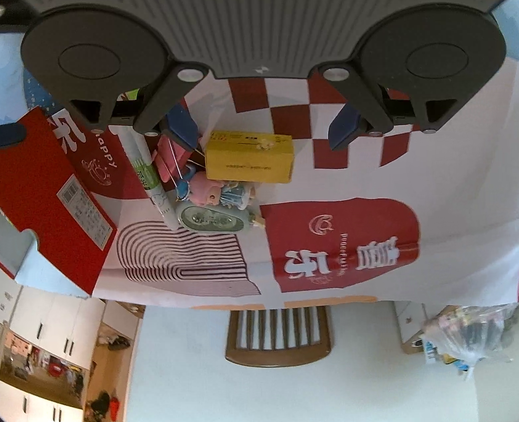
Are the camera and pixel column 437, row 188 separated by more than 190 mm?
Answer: Yes
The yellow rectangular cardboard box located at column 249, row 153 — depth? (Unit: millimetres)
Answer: 187
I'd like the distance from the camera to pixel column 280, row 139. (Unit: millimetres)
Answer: 199
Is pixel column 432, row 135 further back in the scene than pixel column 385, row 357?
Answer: No
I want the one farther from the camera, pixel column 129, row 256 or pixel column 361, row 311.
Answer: pixel column 361, row 311
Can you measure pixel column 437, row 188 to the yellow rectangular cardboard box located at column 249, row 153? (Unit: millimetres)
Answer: 222
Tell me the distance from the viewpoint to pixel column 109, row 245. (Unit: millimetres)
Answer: 283
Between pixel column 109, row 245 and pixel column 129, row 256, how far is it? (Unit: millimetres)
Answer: 70
